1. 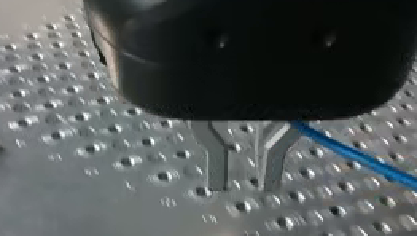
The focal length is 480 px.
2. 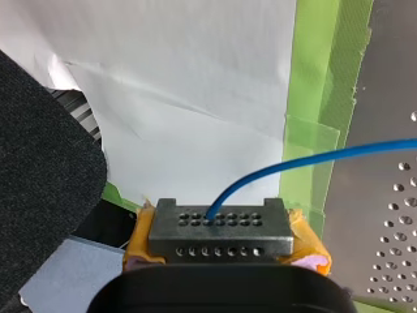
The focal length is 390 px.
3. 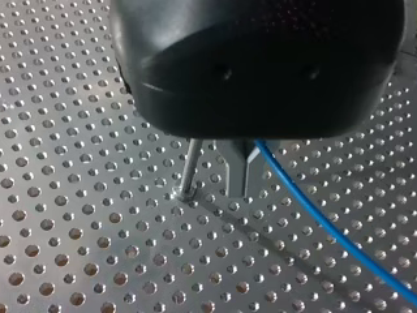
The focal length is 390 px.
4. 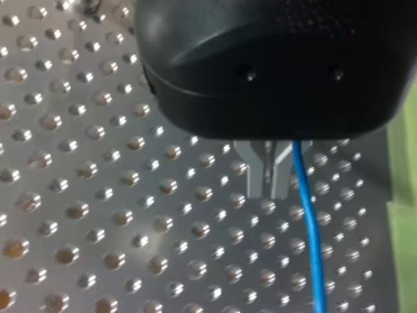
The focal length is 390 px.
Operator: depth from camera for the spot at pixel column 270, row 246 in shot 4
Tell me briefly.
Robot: 21.8 cm or so.
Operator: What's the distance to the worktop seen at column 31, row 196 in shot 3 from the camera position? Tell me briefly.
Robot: The depth is 28.6 cm.
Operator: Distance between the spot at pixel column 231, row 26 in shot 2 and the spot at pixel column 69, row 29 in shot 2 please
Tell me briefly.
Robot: 19.4 cm
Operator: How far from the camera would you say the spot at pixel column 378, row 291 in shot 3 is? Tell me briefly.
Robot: Its depth is about 28.7 cm.
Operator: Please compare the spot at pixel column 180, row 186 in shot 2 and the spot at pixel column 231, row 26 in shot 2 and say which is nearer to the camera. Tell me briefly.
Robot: That would be the spot at pixel column 231, row 26 in shot 2.
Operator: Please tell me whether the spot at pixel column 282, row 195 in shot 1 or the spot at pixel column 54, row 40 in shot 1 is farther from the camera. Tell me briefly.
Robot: Farther: the spot at pixel column 54, row 40 in shot 1
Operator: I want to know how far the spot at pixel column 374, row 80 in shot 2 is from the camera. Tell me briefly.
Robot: Roughly 22.7 cm from the viewpoint.
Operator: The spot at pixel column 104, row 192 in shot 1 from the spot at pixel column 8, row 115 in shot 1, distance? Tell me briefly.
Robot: My estimate is 7.5 cm.
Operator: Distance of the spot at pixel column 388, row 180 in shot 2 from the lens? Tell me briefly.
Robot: The spot at pixel column 388, row 180 in shot 2 sits about 26.8 cm away.
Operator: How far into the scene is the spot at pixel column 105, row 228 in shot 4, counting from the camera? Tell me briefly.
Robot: Close to 18.8 cm.
